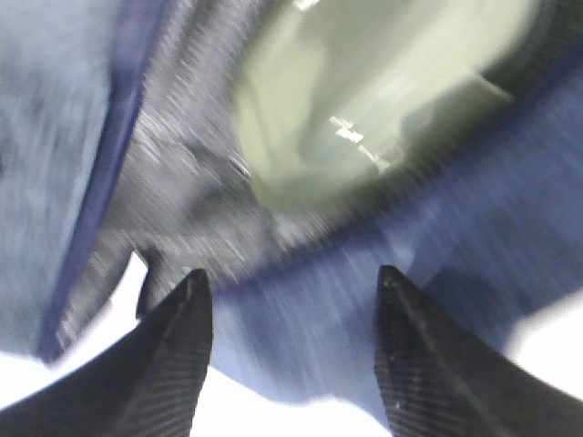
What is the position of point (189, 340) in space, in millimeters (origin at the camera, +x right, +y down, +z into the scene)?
(-22, 30, 96)

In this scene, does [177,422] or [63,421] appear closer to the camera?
[63,421]

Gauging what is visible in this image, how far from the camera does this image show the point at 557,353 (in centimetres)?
14.9

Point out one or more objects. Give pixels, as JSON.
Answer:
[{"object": "lunch box", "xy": [364, 100]}, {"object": "lunch bag", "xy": [474, 227]}]

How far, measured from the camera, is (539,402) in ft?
0.205

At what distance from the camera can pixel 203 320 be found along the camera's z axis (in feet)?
0.354

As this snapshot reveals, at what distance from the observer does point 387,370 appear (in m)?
0.103

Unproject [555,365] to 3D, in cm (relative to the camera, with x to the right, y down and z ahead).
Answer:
(8.7, 5.5, 15.0)

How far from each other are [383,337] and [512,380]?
0.038 meters

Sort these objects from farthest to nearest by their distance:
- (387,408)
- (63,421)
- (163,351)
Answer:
(387,408) → (163,351) → (63,421)

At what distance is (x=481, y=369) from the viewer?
0.073 metres

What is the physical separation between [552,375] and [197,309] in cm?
12.4

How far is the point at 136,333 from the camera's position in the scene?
8.5 cm

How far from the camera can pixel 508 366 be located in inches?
2.94

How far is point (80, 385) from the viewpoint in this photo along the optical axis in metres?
0.068

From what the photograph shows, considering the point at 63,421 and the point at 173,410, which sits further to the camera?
the point at 173,410

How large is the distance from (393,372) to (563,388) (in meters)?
0.088

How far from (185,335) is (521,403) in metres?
0.062
